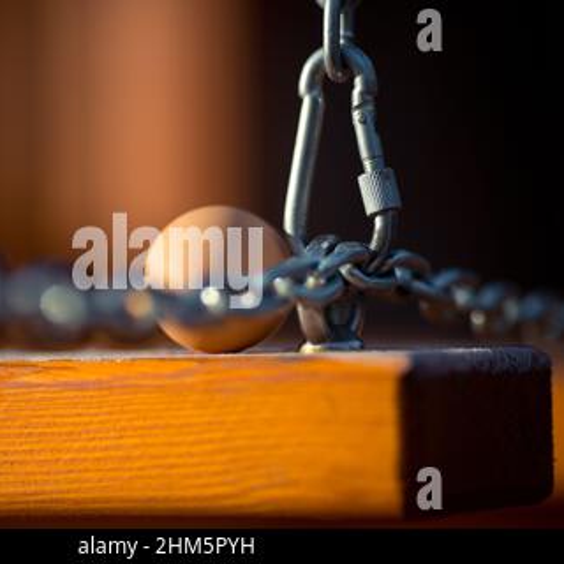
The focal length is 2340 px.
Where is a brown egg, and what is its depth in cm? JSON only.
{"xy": [207, 268], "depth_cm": 70.8}
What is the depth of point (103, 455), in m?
0.684
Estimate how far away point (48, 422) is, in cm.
68.9
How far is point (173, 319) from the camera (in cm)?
69.8
